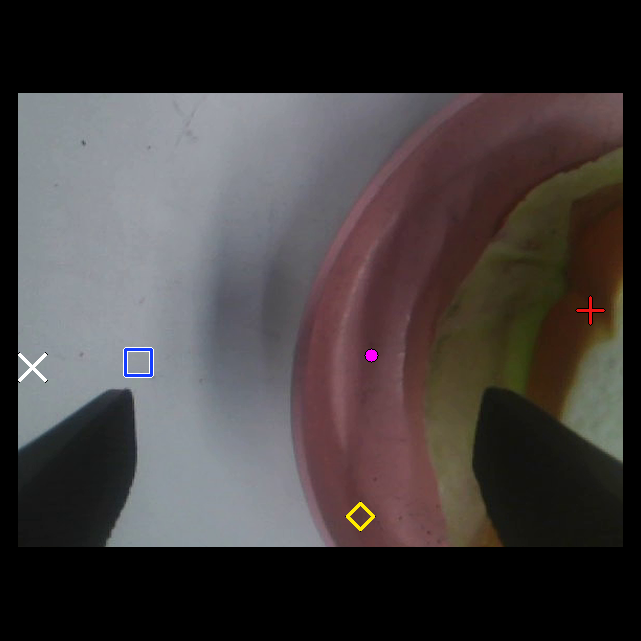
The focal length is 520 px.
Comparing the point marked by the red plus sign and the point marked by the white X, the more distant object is the point marked by the white X.
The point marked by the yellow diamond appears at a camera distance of 7.5 inches.
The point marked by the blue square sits 7.0 inches from the camera.
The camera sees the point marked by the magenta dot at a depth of 7.0 inches.
